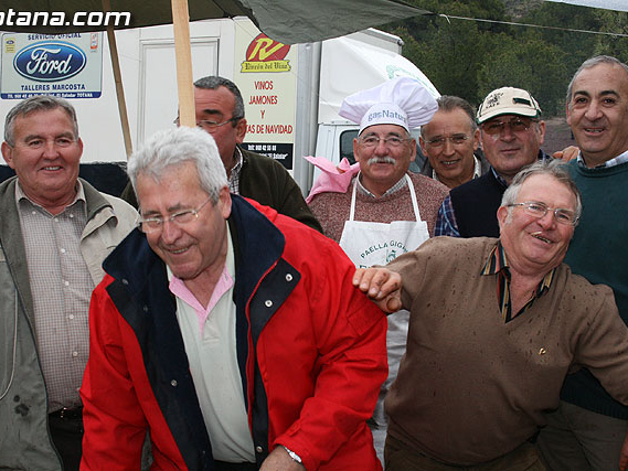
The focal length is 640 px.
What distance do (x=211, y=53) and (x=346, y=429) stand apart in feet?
19.5

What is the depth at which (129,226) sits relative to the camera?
2.98 meters

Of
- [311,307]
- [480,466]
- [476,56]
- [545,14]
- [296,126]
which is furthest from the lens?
[545,14]

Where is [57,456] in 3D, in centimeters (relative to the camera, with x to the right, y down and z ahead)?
(-102, 88, 255)

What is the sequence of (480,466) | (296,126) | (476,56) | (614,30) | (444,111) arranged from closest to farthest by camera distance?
(480,466) < (444,111) < (296,126) < (614,30) < (476,56)

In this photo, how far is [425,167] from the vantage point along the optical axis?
4.66 m

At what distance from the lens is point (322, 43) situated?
23.2ft

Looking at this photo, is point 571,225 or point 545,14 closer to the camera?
point 571,225

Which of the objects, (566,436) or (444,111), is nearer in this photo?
(566,436)

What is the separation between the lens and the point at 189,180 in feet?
6.66

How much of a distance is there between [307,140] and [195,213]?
5.09 metres

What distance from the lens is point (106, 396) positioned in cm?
223

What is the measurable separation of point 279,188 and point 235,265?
4.78 feet

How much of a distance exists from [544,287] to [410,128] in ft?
4.61

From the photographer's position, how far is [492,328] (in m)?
2.44

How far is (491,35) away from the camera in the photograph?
3054cm

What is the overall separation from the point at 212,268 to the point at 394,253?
130cm

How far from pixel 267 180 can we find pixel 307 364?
1.67 meters

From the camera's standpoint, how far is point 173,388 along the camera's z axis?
217 cm

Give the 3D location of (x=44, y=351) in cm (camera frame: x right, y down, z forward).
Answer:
(-113, 49, 268)

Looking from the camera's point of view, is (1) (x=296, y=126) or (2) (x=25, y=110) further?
(1) (x=296, y=126)

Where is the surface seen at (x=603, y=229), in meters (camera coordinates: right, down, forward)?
(1.22, -0.02, 2.67)

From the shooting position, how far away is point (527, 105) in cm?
341
